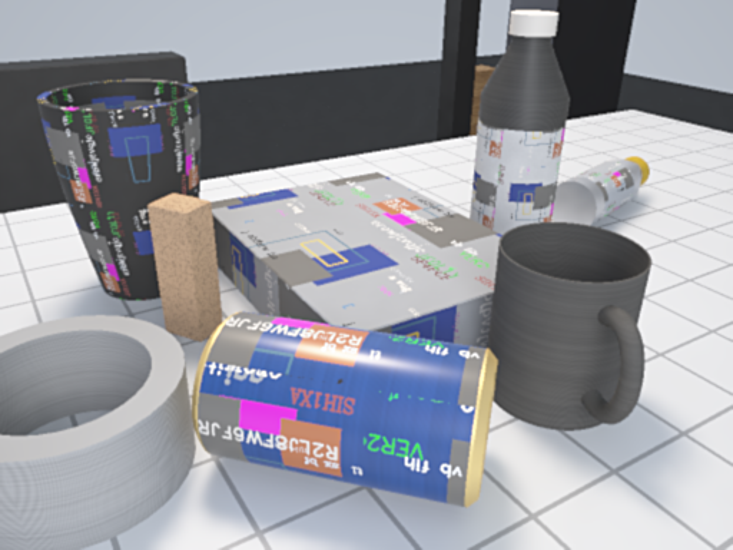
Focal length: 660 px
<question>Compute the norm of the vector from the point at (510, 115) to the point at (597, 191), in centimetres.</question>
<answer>14.4</answer>
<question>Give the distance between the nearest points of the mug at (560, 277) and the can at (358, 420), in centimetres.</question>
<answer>2.5</answer>
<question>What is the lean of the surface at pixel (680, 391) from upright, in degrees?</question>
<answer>90</answer>
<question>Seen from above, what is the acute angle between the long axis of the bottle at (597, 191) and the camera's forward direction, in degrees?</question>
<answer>42</answer>
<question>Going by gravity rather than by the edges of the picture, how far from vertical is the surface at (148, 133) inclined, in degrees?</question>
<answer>2</answer>
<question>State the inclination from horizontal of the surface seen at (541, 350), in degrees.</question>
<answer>90</answer>
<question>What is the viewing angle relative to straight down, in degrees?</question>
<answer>63</answer>
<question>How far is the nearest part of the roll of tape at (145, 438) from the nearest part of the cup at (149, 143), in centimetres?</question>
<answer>9.3</answer>
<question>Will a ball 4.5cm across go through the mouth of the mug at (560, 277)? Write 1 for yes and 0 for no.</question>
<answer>1</answer>
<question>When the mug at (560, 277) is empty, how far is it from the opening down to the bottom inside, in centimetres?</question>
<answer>8.0</answer>
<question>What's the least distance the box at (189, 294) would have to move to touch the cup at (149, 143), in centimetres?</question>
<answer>2.1</answer>
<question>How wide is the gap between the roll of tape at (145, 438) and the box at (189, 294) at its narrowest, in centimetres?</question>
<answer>5.5</answer>
